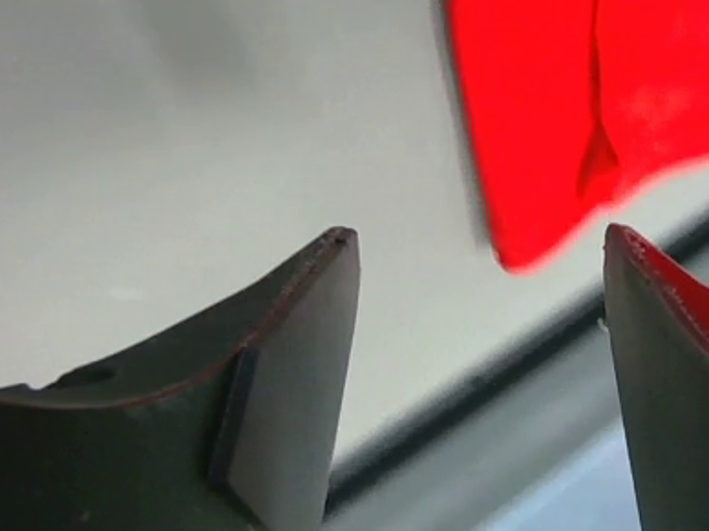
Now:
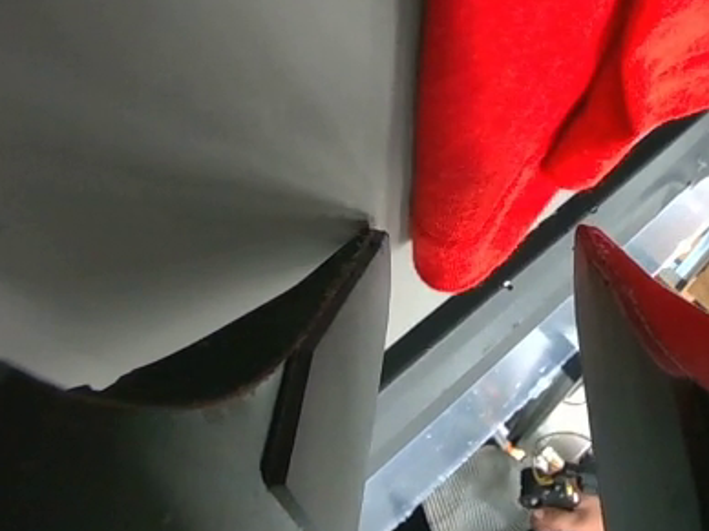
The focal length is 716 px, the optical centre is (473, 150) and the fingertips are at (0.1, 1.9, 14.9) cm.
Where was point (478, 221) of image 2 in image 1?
[522, 217]
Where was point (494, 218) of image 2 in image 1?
[536, 215]
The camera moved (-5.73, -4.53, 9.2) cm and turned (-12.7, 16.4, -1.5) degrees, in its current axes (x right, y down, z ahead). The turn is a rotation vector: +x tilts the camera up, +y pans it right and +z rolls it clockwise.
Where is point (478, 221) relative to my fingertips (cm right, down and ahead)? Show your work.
Same point in image 1: (522, 217)
Lens distortion: small
Corrected for the turn = (522, 217) rotated by (12.7, -16.4, 1.5) degrees = (314, 55)
Shift in y = 55 - 221 = -166 px
Pixels from centre = 55 - 150 = -95 px
Depth = (focal length * move down - pixels from centre * move ahead) / shift = (716 * (-4.53) - (-95) * 9.2) / (-166) = (-3243.48 - (-874)) / (-166) = -2369.48 / (-166) = 14.3 cm
Right of the camera = (x - centre x) * depth / focal length = (478 - 473) * 14.3 / 716 = 0.1 cm
Down from the camera = (y - centre y) * depth / focal length = (221 - 150) * 14.3 / 716 = 1.4 cm
From the fingertips = (right, down, depth) - fingertips = (0.1, 1.4, 14.3) - (0.1, 1.9, 14.9) = (0.0, -0.5, -0.6) cm
Between the fingers? yes
